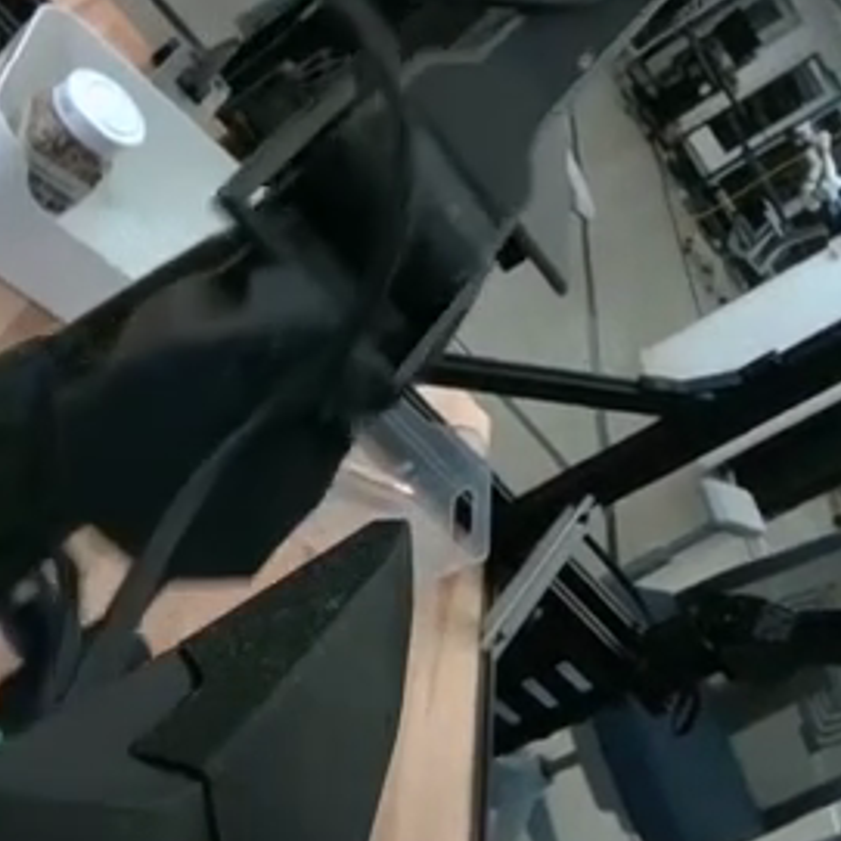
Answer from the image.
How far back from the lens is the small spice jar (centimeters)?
48.3 centimetres
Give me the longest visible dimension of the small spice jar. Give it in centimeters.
6.5 centimetres
